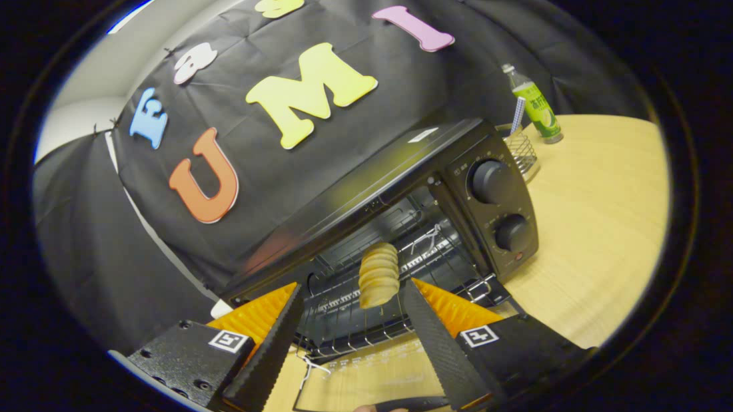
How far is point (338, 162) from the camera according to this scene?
56.0cm

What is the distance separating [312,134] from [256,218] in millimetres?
326

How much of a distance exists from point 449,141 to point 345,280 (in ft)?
0.956

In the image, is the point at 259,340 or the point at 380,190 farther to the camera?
the point at 380,190

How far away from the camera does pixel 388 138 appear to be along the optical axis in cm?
54.4

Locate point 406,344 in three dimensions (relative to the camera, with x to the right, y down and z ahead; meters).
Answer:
(0.050, 0.188, 0.206)

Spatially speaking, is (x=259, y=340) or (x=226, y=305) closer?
(x=259, y=340)

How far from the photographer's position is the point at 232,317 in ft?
0.272

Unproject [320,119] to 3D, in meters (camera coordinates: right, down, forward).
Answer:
(-0.124, -0.274, 0.547)

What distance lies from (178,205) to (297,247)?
0.775 metres

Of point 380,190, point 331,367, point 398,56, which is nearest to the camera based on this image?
point 380,190

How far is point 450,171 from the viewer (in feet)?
0.465

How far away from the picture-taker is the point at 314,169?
56.6cm

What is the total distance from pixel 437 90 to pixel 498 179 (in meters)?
0.533

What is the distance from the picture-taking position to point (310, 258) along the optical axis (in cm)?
15.7

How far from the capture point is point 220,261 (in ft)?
2.040

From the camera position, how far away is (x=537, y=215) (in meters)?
0.241

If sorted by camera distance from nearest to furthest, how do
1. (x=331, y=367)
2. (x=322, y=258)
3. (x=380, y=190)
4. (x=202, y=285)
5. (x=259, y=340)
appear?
(x=259, y=340), (x=380, y=190), (x=331, y=367), (x=322, y=258), (x=202, y=285)

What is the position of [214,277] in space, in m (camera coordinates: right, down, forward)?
(-0.568, 0.317, 0.638)

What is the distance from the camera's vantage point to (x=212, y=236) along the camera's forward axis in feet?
1.980

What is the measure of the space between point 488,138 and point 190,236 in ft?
2.918

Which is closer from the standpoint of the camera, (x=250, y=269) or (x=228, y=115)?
(x=250, y=269)

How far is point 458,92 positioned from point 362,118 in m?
0.309
